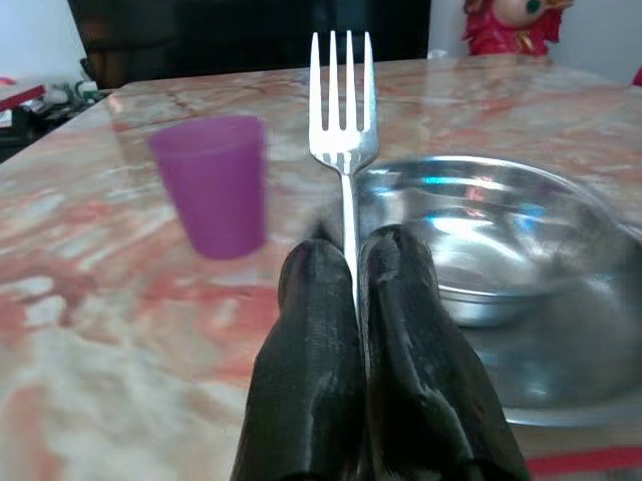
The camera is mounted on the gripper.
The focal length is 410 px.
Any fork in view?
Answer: yep
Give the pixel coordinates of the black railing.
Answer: No black railing in view, so I can't say.
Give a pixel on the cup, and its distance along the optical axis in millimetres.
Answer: (x=212, y=182), 229 millimeters
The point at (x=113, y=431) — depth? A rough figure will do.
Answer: 176 millimeters
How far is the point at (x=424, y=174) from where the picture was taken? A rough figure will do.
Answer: 246 millimeters
